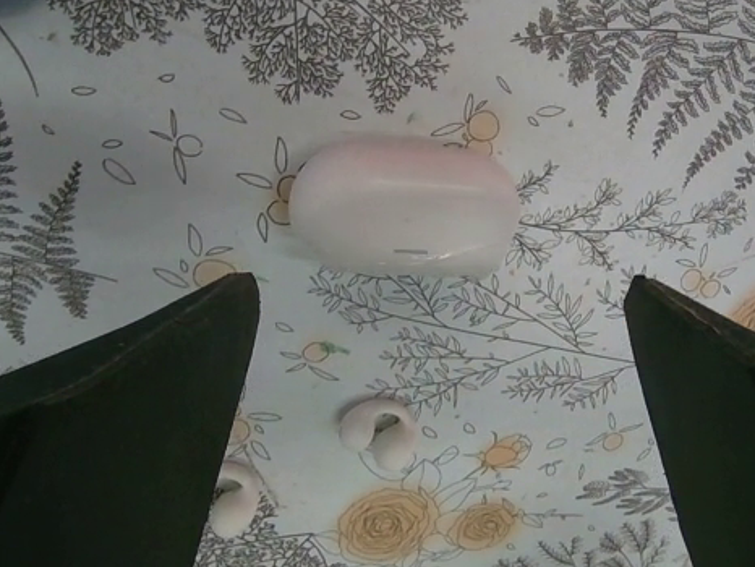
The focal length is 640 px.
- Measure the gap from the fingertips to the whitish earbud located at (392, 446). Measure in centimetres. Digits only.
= 9.8
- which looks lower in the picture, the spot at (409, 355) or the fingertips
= the spot at (409, 355)
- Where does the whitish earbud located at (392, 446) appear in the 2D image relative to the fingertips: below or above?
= below
